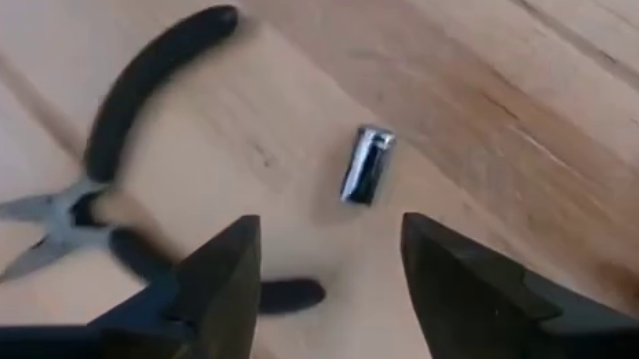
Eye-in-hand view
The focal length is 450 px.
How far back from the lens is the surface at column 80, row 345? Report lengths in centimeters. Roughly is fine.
3 centimeters
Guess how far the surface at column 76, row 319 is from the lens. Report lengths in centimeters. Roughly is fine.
18 centimeters
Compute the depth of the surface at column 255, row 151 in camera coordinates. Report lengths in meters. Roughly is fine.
0.14 meters
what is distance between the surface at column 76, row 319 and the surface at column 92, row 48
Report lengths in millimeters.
109 millimeters
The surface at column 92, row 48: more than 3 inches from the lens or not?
yes
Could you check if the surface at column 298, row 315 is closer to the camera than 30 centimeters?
yes
